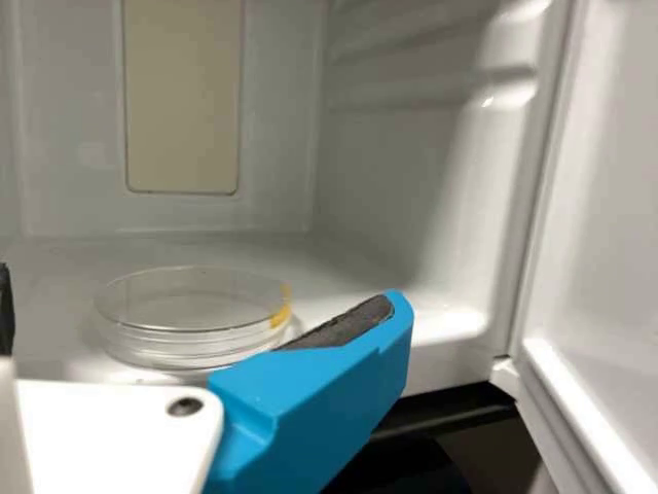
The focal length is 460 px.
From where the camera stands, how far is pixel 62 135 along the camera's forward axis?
1.291ft

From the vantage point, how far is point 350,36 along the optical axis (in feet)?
1.325

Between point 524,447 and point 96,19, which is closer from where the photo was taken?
point 524,447

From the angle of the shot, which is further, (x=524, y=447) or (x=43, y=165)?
(x=43, y=165)

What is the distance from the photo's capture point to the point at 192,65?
41.0 centimetres

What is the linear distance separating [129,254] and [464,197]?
0.873 feet

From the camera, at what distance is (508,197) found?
0.838ft

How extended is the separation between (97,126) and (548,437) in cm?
40.2

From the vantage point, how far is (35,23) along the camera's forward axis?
37.0cm

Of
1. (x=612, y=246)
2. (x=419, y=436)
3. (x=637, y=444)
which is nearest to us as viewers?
(x=637, y=444)

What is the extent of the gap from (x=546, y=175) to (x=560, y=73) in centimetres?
5.1

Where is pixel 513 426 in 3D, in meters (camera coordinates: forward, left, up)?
(0.278, -0.110, -0.107)

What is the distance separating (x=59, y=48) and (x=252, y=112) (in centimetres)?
16.2

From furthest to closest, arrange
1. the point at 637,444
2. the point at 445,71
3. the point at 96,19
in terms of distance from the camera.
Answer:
the point at 96,19 > the point at 445,71 > the point at 637,444

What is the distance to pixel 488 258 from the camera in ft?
0.877

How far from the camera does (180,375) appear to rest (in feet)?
0.644

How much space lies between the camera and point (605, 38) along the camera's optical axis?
0.217 meters

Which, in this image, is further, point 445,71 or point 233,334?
point 445,71

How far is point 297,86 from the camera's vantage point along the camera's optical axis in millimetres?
441

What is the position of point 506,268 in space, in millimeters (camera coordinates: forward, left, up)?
(264, -101, -12)

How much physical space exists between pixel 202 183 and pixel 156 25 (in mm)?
137

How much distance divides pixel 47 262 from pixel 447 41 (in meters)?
0.318

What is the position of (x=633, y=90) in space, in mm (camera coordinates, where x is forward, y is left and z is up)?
(203, -133, 68)
